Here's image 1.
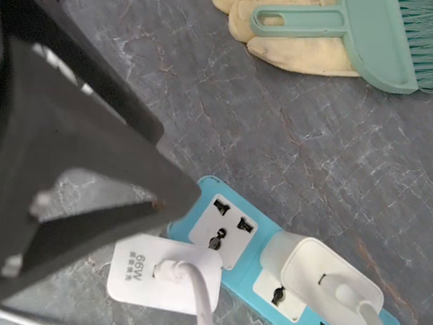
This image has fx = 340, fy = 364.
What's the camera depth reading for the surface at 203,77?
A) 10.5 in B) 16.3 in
A

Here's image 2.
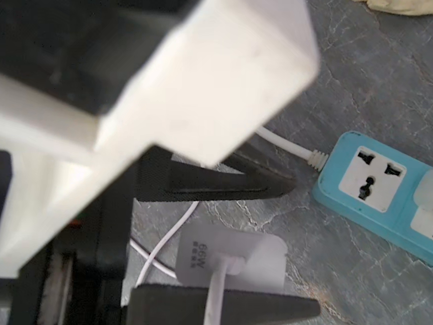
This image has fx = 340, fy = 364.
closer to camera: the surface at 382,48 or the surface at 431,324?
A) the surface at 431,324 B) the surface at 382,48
A

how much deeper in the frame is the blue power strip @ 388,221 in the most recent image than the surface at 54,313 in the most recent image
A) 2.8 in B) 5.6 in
B

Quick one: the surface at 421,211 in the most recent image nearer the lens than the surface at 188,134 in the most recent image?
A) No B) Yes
A

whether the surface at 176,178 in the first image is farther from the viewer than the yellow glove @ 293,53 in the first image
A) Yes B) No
B

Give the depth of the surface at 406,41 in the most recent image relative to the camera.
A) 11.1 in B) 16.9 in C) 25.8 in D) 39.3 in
A

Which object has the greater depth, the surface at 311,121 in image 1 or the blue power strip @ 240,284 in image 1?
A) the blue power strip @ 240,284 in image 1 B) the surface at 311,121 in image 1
B

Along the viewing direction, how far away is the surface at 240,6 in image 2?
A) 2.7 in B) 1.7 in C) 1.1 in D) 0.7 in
B

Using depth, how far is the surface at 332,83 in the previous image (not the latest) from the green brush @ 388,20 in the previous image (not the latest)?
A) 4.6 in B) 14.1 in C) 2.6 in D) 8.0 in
C

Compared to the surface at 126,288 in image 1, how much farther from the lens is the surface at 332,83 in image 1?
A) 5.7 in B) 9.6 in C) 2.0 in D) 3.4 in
A

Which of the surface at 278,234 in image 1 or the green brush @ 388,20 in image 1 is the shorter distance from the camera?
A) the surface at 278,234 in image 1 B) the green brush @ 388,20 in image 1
A

